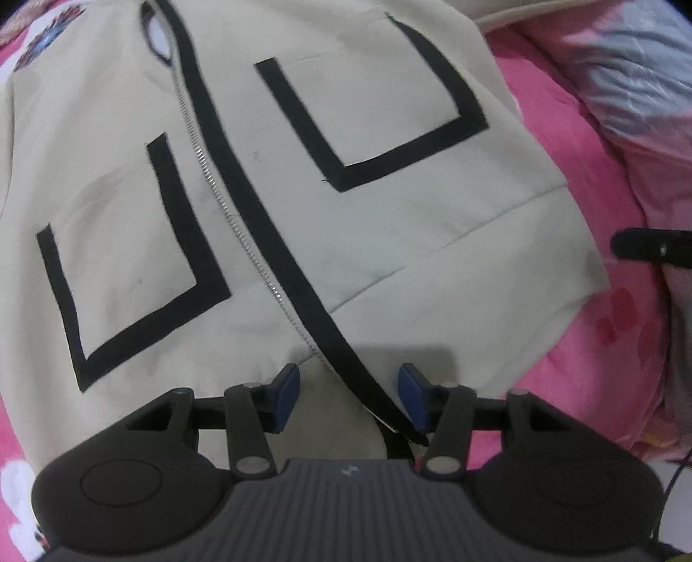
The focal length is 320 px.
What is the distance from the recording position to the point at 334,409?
150mm

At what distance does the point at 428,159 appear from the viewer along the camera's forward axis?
0.505ft

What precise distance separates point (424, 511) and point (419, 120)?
17.3cm

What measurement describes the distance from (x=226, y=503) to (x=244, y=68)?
21.3 centimetres

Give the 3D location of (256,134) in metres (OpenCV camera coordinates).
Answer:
(-0.050, -0.085, 0.152)

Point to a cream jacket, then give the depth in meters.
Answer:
(389,242), 0.152 meters

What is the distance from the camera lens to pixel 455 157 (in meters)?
0.154

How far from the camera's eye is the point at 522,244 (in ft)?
0.500

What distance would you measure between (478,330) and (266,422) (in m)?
0.109

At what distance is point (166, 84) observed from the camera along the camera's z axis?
159mm

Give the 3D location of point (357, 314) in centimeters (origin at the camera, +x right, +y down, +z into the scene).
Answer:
(0.4, 1.0, 15.0)

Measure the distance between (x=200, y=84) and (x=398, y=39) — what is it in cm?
12.6

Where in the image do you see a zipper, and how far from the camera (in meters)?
[225,208], 0.151 meters

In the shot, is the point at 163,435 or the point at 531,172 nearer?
the point at 163,435

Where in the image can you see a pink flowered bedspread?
(584, 337)

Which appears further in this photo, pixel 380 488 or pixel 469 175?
pixel 469 175

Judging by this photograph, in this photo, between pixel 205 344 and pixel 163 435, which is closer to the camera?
pixel 163 435

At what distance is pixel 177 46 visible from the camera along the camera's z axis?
15.7 cm

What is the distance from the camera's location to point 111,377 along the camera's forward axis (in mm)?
145

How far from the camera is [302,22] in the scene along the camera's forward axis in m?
0.157
